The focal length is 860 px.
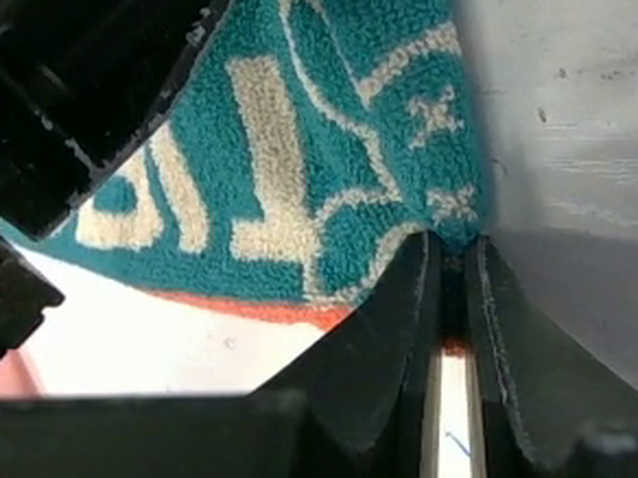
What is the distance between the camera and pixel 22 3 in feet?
0.31

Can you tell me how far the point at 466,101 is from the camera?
0.457 feet

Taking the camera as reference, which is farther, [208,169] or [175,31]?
[208,169]

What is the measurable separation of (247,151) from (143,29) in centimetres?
7.5

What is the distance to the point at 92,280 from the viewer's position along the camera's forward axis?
29.0 centimetres

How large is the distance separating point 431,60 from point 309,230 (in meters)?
0.05

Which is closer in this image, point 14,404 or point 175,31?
point 14,404

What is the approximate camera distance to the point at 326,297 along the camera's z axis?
17.7 centimetres

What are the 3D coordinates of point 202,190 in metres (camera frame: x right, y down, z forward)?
(-0.025, -0.011, 0.195)

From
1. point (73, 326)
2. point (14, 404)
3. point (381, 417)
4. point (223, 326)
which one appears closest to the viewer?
point (14, 404)

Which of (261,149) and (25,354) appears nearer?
(261,149)

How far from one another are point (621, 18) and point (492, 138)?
0.108ft

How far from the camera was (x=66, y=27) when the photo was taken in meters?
0.10

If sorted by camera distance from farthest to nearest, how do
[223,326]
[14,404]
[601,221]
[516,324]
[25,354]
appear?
1. [25,354]
2. [223,326]
3. [601,221]
4. [516,324]
5. [14,404]

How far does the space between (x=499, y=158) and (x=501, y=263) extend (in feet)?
0.07

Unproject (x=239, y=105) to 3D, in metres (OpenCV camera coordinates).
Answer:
(-0.016, -0.027, 0.176)

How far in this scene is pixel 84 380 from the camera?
0.33 meters

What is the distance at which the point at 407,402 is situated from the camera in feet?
0.27

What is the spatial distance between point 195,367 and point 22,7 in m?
0.17

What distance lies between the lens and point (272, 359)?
0.730 feet

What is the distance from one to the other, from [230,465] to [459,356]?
6.1 centimetres

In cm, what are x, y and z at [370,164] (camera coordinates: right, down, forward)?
(0.9, -1.3, 15.5)

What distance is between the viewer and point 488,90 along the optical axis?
0.447ft
